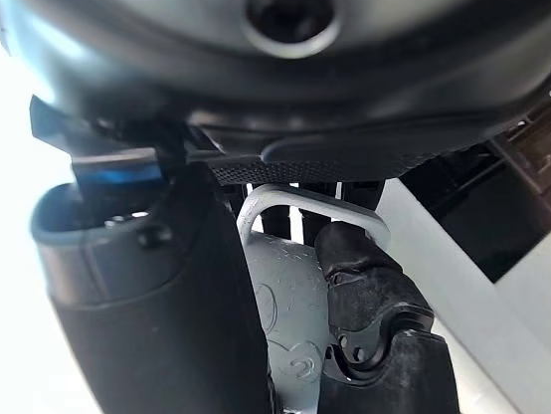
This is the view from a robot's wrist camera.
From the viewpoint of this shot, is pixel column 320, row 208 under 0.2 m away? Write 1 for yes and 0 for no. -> 1
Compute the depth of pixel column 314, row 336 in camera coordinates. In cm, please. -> I'd say 9.2 cm.
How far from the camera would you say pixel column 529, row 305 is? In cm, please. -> Looks like 19.4 cm.
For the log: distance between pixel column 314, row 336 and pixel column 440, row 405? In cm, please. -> It's about 3.7 cm.
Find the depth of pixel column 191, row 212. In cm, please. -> It's 5.5 cm away.
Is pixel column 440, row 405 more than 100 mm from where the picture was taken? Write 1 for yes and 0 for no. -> 0
